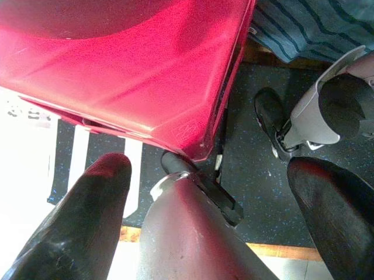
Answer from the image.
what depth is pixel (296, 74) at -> 62.1 centimetres
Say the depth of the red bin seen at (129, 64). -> 18.9 centimetres
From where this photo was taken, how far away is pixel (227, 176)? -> 65.0 centimetres
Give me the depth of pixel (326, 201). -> 7.5 centimetres
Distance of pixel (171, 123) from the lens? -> 19.8 centimetres
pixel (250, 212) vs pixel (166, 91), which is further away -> Pixel (250, 212)
